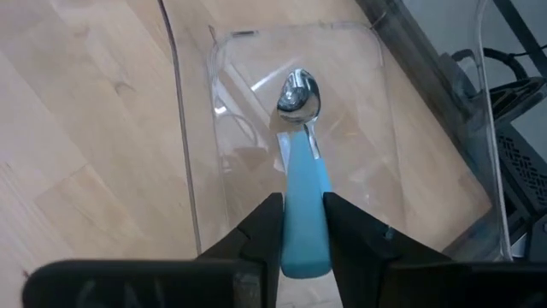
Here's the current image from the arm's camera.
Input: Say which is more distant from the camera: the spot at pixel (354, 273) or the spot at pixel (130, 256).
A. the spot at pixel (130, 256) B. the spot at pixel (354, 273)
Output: A.
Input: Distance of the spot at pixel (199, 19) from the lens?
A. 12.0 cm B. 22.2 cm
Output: B.
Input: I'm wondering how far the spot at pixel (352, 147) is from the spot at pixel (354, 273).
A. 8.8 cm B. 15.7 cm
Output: B.
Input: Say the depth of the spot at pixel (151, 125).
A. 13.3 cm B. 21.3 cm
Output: B.
